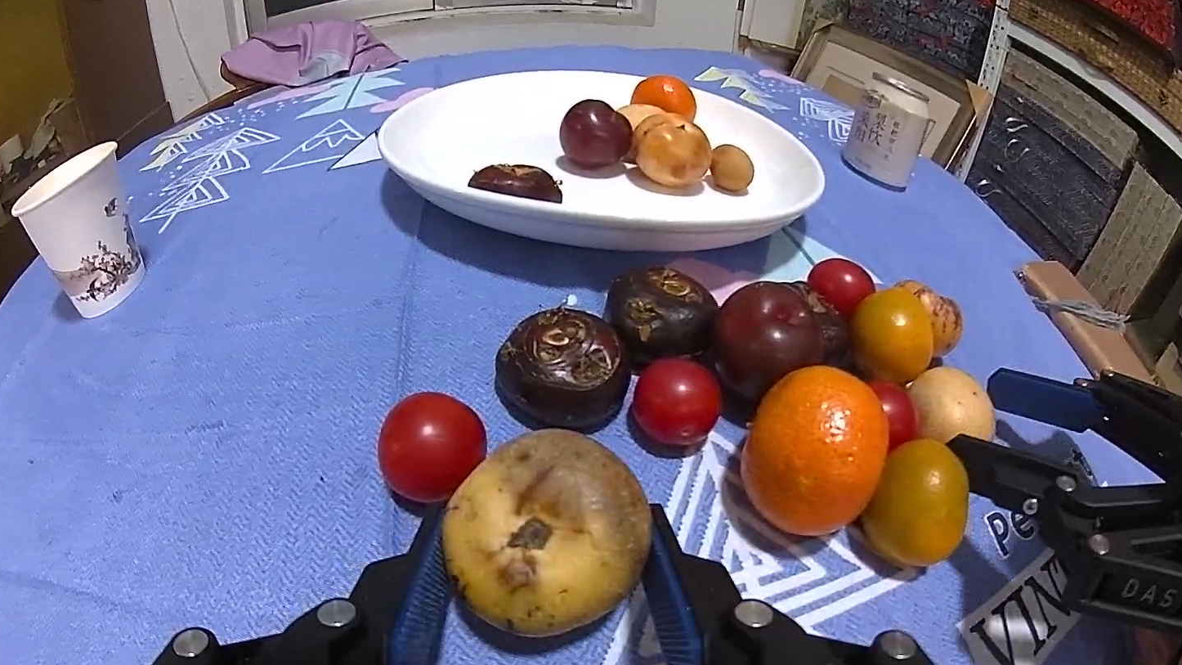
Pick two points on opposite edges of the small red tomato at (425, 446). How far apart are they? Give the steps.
Physical size ≈ 3.1 cm
Edges: (387, 487), (465, 404)
Size in pixels = sqrt((465 - 387)^2 + (487 - 404)^2) = 114 px
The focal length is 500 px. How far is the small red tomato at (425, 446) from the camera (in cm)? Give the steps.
Distance from the camera = focal length * physical size / size in pixels = 500 * 3.1 / 114 = 13.6 cm
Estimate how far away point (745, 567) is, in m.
0.129
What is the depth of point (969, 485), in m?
0.118
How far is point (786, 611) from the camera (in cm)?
11.9
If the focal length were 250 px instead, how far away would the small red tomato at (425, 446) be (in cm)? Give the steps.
Distance from the camera = focal length * physical size / size in pixels = 250 * 3.1 / 114 = 6.8 cm
